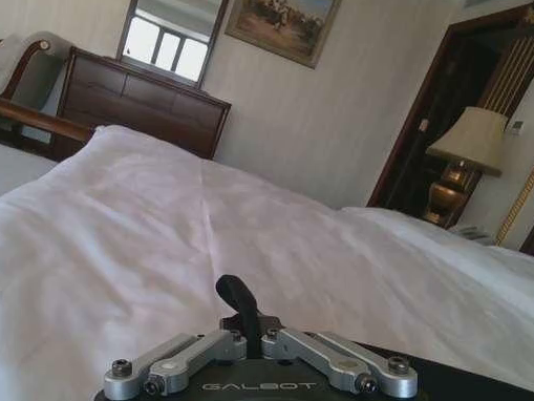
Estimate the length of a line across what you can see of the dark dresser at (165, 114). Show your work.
Real size ≈ 111.7 cm
Opposite edges: (65, 81), (221, 132)
Size in the image = √((221 − 65)² + (132 − 81)²) = 164 px
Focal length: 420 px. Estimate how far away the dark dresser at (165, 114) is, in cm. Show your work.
Depth = focal length × real size / size in the image = 420 × 111.7 / 164 = 286.1 cm
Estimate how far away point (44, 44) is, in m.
2.48
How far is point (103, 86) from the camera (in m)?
2.83
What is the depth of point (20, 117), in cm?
146.8
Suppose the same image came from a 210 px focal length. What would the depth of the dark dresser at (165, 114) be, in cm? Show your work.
Depth = focal length × real size / size in the image = 210 × 111.7 / 164 = 143.0 cm
